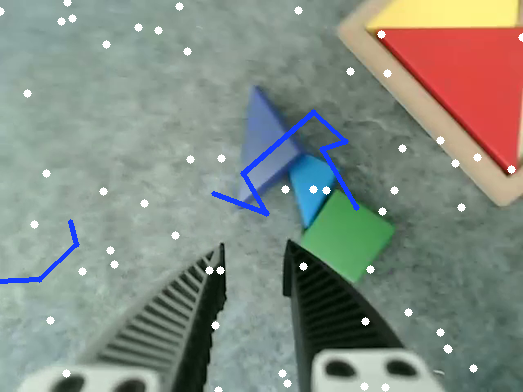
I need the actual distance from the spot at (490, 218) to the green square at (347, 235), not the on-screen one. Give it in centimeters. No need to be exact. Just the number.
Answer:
7
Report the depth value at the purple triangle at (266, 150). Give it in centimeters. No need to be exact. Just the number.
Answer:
20
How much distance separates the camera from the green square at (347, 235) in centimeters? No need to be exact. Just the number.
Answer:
19
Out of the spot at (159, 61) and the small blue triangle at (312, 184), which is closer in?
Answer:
small blue triangle at (312, 184)
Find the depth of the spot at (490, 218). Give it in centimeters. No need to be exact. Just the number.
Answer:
18
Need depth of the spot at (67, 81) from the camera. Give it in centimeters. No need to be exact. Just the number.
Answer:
24
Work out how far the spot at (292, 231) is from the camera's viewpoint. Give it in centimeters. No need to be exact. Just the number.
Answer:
20
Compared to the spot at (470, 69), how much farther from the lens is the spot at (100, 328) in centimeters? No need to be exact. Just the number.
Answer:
5
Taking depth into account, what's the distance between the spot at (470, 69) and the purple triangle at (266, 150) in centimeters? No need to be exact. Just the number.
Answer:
11
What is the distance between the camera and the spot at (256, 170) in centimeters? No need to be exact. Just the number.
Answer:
20
